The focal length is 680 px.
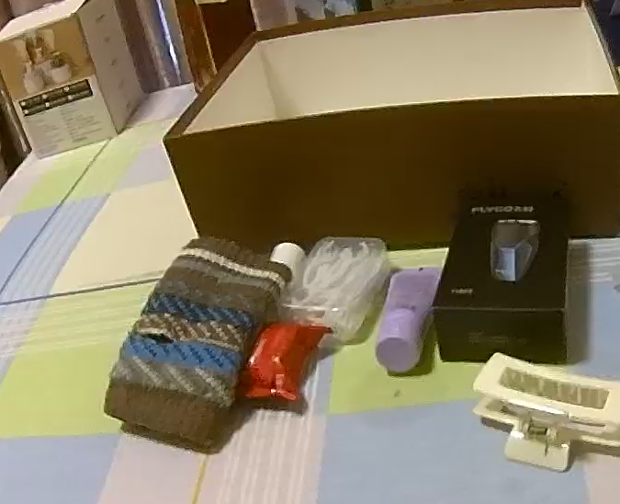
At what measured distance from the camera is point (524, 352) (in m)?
0.40

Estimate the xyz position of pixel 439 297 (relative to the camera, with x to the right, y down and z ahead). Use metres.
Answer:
(0.078, 0.027, 0.409)

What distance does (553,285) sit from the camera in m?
0.39

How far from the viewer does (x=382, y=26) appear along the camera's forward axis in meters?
0.67

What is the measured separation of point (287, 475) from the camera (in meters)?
0.38

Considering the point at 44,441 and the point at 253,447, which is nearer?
the point at 253,447

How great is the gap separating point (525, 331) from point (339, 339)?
130mm

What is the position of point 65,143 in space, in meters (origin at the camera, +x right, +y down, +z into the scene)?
(-0.336, -0.155, 0.896)

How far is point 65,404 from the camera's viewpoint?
491 millimetres

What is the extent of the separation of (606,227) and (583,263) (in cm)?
4.0

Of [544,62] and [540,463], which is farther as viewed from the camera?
[544,62]

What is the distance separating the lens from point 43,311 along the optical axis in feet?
1.99

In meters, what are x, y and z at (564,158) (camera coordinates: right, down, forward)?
(0.175, -0.069, 0.458)

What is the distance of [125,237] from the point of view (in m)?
0.67

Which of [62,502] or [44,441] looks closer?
[62,502]

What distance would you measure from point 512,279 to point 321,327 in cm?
12.9

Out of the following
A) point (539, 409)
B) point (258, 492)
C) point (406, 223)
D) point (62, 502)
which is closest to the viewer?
point (539, 409)

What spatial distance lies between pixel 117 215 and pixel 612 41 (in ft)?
1.87

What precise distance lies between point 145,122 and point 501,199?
57.1cm

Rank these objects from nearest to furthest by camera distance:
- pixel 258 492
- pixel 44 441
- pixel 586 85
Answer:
pixel 258 492, pixel 44 441, pixel 586 85

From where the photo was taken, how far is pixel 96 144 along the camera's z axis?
89.1 centimetres

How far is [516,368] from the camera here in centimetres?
36.8

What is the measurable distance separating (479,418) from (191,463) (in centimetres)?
18.0
